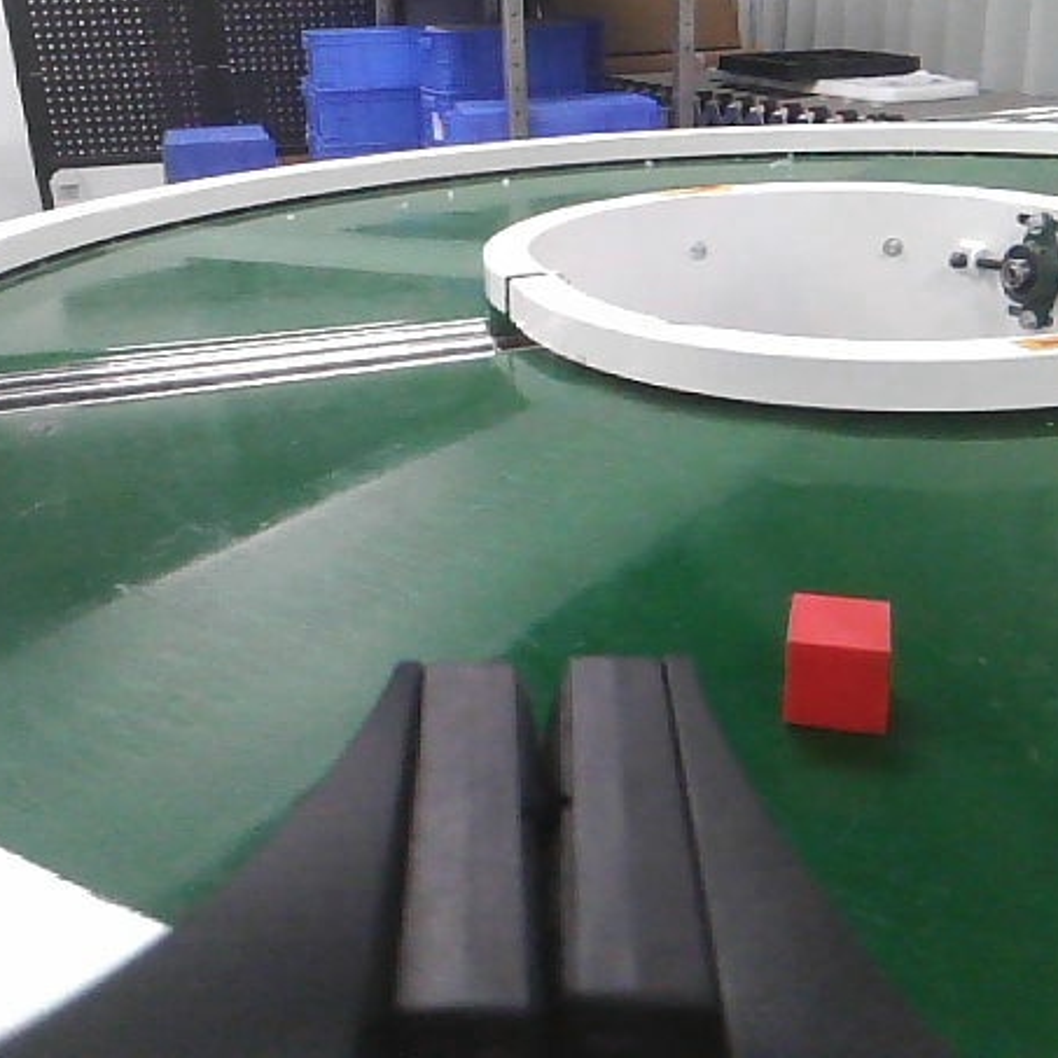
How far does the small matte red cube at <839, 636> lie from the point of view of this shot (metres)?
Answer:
Roughly 0.401 m.
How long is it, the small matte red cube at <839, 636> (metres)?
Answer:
Roughly 0.047 m.
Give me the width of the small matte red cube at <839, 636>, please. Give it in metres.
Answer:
Roughly 0.033 m.
